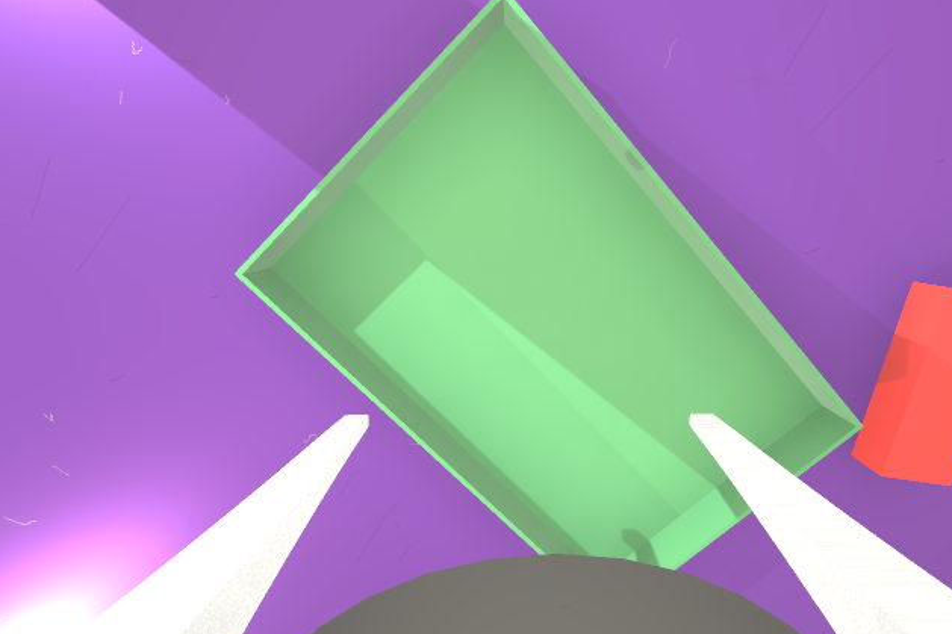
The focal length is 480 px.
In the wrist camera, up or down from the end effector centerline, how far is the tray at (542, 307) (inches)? Up by 0.9 inches.
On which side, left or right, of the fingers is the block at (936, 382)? Right.
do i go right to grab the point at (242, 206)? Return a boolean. False
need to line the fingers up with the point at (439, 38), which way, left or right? Left.
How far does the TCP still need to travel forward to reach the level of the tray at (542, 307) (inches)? Roughly 2.7 inches.
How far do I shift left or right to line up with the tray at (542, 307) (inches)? Right by 0.3 inches.
